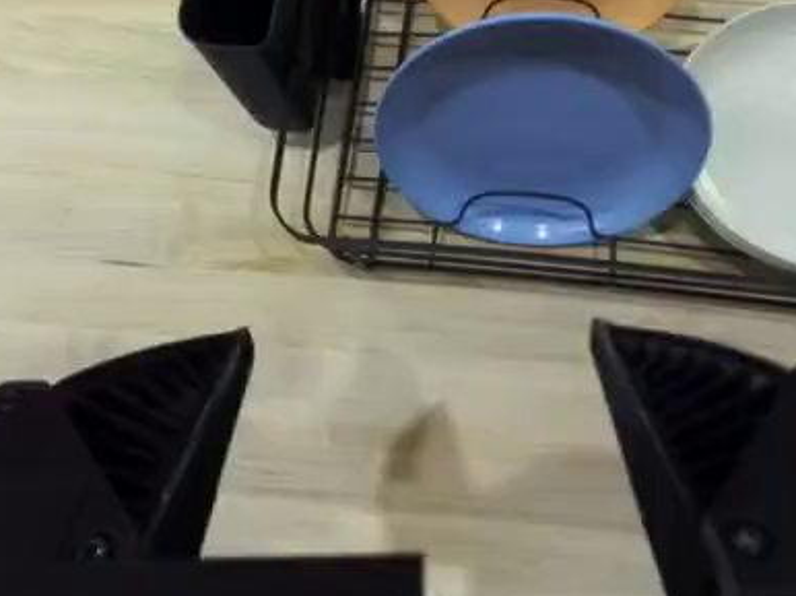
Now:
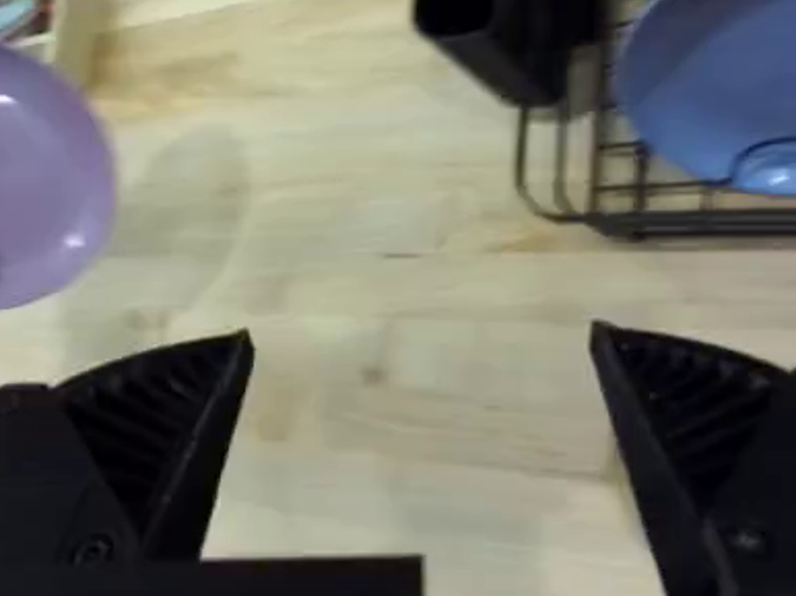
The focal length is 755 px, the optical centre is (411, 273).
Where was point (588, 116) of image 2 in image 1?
[336, 148]
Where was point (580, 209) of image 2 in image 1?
[322, 233]
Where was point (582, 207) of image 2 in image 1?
[324, 231]
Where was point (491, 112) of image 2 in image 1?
[243, 129]
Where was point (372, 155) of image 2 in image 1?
[103, 153]
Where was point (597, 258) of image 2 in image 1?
[330, 283]
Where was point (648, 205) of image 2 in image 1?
[382, 237]
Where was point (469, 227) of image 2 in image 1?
[205, 241]
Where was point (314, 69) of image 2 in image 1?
[42, 51]
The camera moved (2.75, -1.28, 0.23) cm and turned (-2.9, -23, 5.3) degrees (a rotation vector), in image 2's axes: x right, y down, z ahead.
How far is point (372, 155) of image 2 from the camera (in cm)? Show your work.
Match in image 1: (103, 153)
Lens distortion: small
With the camera's turn undone = (103, 153) rotated by (2.9, 23, -5.3) degrees = (410, 137)
Shift in x = 410 − 372 = 38 px
Pixels from centre = 410 − 411 = -1 px
Depth = (focal length × move right − pixels from centre × move ahead) / shift = (755 × 2.75 − (-1) × 0.23) / 38 = (2076.25 − (-0.23)) / 38 = 2076.48 / 38 = 54.6 cm
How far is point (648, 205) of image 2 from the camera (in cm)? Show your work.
Match in image 1: (382, 237)
Lens distortion: small
With the camera's turn undone = (382, 237) rotated by (2.9, 23, -5.3) degrees = (692, 182)
Shift in x = 692 − 648 = 44 px
Pixels from centre = 692 − 411 = 281 px
Depth = (focal length × move right − pixels from centre × move ahead) / shift = (755 × 2.75 − 281 × 0.23) / 44 = (2076.25 − 64.63) / 44 = 2011.62 / 44 = 45.7 cm
